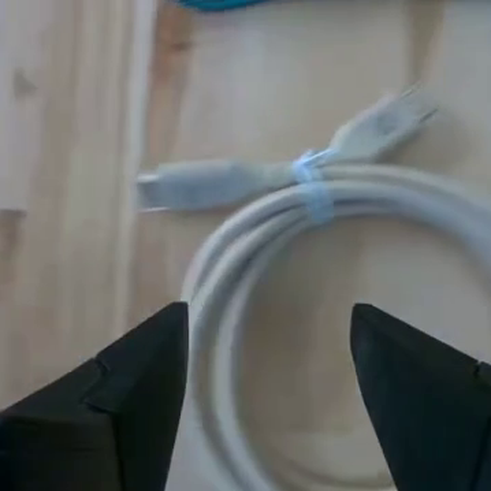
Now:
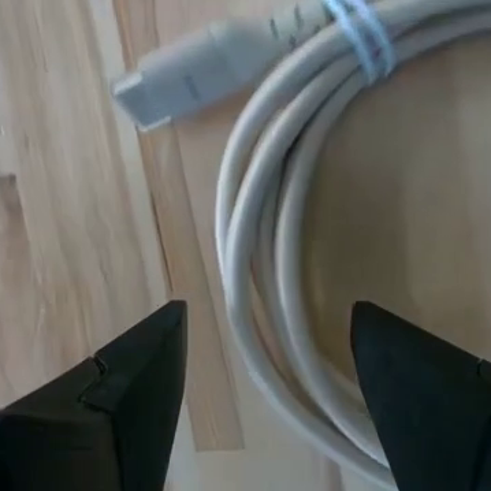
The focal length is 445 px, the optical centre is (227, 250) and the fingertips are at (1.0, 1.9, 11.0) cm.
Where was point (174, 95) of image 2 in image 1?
[177, 195]
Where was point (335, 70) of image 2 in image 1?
[290, 215]
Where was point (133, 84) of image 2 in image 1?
[152, 178]
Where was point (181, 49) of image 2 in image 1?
[195, 168]
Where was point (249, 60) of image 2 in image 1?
[238, 190]
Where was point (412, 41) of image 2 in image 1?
[341, 210]
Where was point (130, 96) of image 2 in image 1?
[148, 186]
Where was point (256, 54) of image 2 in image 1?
[244, 187]
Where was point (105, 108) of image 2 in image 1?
[117, 187]
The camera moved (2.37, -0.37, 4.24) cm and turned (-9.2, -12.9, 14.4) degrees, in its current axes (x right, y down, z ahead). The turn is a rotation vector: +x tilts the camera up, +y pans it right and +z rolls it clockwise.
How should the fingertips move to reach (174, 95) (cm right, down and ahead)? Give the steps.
Same point in image 1: (177, 195)
Lens distortion: small
With the camera's turn undone = (177, 195) rotated by (9.2, 12.9, -14.4) degrees = (255, 123)
Disparity in x = 255 − 174 = 81 px
Pixels from centre = 255 − 227 = 28 px
Depth = (focal length × move right − pixels from centre × move ahead) / disparity = (445 × 2.37 − 28 × 4.24) / 81 = (1054.65 − 118.72) / 81 = 935.93 / 81 = 11.6 cm
Right of the camera = (x − centre x) × depth / focal length = (174 − 227) × 11.6 / 445 = -1.4 cm
Down from the camera = (y − centre y) × depth / focal length = (95 − 250) × 11.6 / 445 = -4.0 cm
From the fingertips = (right, down, depth) − fingertips = (-1.4, -4.0, 11.6) − (1.0, 1.9, 11.0) = (-2.4, -5.9, 0.6) cm
Would the fingertips close on that exact spot? no
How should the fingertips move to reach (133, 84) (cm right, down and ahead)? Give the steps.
Same point in image 1: (152, 178)
Lens distortion: small
With the camera's turn undone = (152, 178) rotated by (9.2, 12.9, -14.4) degrees = (226, 114)
Disparity in x = 226 − 133 = 93 px
Pixels from centre = 226 − 227 = -1 px
Depth = (focal length × move right − pixels from centre × move ahead) / disparity = (445 × 2.37 − (-1) × 4.24) / 93 = (1054.65 − (-4.24)) / 93 = 1058.89 / 93 = 11.4 cm
Right of the camera = (x − centre x) × depth / focal length = (133 − 227) × 11.4 / 445 = -2.4 cm
Down from the camera = (y − centre y) × depth / focal length = (84 − 250) × 11.4 / 445 = -4.3 cm
From the fingertips = (right, down, depth) − fingertips = (-2.4, -4.3, 11.4) − (1.0, 1.9, 11.0) = (-3.4, -6.2, 0.4) cm
Would the fingertips close on that exact spot? no
